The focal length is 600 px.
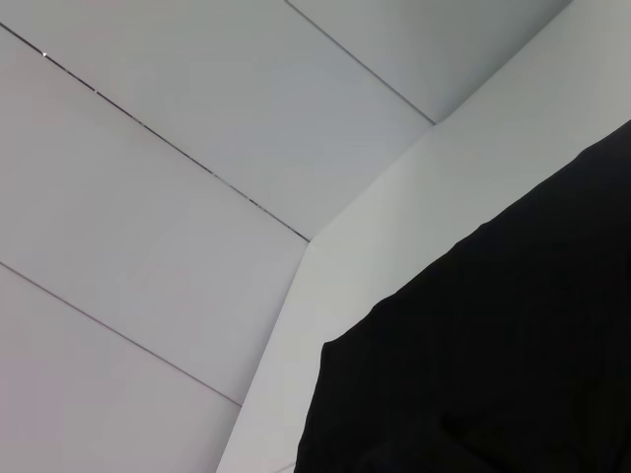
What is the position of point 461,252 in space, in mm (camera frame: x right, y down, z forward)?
(152, 16, 648)

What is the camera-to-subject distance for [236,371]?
3.466 ft

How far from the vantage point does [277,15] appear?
0.932 m

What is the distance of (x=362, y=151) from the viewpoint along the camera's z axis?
106.6 centimetres

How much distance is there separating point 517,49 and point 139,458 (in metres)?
0.834

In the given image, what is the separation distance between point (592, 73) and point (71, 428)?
33.13 inches

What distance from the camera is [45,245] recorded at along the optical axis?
0.974m

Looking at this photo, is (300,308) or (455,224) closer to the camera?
(455,224)

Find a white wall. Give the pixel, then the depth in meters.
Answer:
(198,148), 1.101 meters

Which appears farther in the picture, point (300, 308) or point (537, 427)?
point (300, 308)

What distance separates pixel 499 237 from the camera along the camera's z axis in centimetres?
60.1

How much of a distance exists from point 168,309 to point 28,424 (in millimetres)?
270

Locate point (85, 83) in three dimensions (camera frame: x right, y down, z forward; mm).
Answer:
(-405, -266, 1034)

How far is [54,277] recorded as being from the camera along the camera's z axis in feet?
3.170

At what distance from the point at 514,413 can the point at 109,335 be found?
72.5cm

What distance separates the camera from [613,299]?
16.43 inches

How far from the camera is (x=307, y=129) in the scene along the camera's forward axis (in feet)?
3.457

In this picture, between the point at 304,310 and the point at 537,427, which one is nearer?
the point at 537,427
